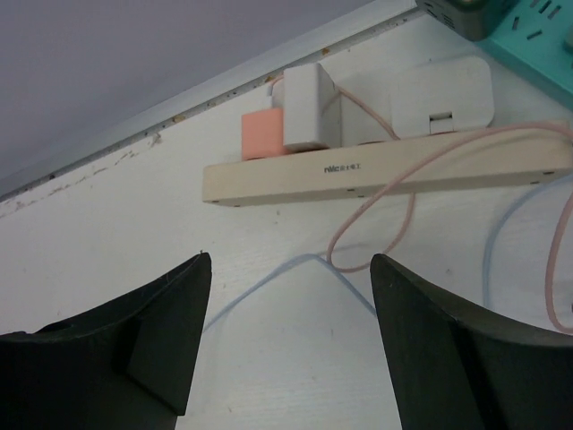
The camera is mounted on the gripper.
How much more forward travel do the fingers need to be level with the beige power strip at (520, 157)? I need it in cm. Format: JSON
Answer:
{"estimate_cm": 7.3}
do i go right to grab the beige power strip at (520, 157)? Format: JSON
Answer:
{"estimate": true}
